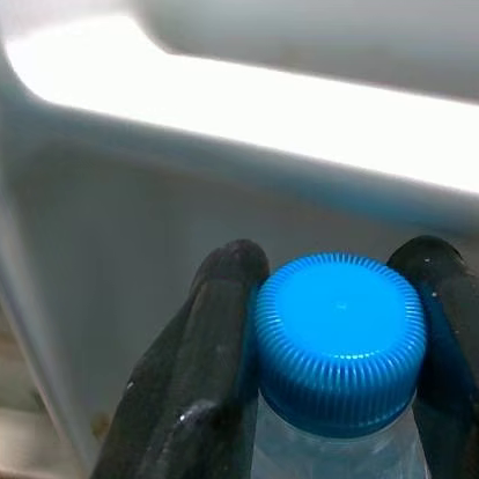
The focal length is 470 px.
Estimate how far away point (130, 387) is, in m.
0.062
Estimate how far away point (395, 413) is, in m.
0.073
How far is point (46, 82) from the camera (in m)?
0.107
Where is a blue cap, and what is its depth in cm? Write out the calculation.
Location: (338, 318)
Opposite edges: (340, 253), (340, 436)
Span in the image = 436 - 253 = 183 px
Real span ≈ 3.1 cm
Distance = focal length × real span / span in the image = 470 × 3.1 / 183 = 8.0 cm
